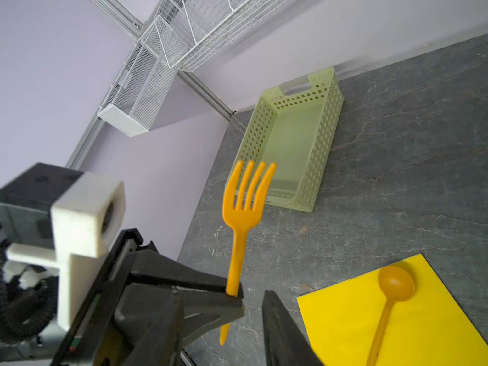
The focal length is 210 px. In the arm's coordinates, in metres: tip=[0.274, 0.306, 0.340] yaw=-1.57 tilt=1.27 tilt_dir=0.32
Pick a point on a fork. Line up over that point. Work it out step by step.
Fork: pixel (241, 216)
Going straight down, the gripper lands at: (397, 338)
Error right in the image ≈ 0.008 m (measured parallel to the ground, though from here the point appears left of the landing spot)
Error up in the image ≈ 0.040 m
Image right, in the arm's axes = (cos(yaw), sin(yaw)) = (cos(-1.57), sin(-1.57)) = (0.001, -1.000)
Image up, in the arm's axes = (-sin(yaw), cos(yaw)) = (1.000, 0.001)
Move = error right × image right + error up × image up = 0.008 × (0.001, -1.000) + 0.040 × (1.000, 0.001) = (0.040, -0.008) m
New position = tip + move = (0.274, 0.306) + (0.040, -0.008) = (0.314, 0.298) m
Length of the move = √(0.040² + (-0.008)²) = 0.041 m
Lined up before the move (within 0.02 m)? 0.041 ≥ 0.02, so no
